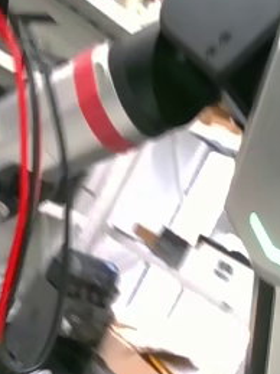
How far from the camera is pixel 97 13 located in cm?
298.1

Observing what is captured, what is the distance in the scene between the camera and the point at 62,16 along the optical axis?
311.2 centimetres

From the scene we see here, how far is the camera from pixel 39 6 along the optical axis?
118.82 inches

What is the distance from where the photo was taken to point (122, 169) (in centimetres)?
321.4

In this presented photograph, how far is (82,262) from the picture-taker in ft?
9.48

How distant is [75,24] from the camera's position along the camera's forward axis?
317.5 cm

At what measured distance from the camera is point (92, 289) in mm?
2806

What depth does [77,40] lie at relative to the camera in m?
3.20

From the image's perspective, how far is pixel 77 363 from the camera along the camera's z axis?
9.493 feet
